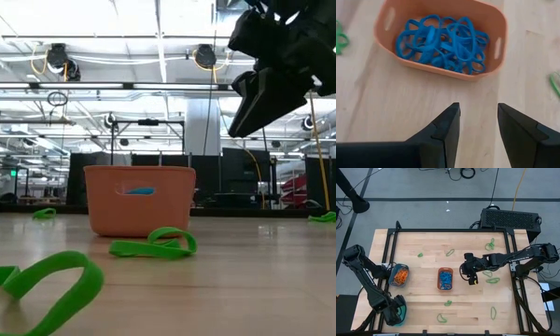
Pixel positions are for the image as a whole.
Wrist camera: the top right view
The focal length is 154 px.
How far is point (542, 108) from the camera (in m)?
0.25
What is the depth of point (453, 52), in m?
0.20
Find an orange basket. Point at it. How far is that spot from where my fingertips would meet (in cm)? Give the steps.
Where the fingertips would meet: pixel (478, 109), depth ~ 10.9 cm
Orange basket: pixel (440, 68), depth ~ 21.0 cm
Forward = object depth - fingertip depth = 21.0 - 10.9 = 10.1 cm
Right of the fingertips ~ -4.3 cm
Down from the fingertips ~ -4.0 cm
Distance = sqrt(forward**2 + right**2 + down**2) = sqrt(10.1**2 + (-4.3)**2 + (-4.0)**2) = 11.7 cm
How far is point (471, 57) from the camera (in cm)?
20.5
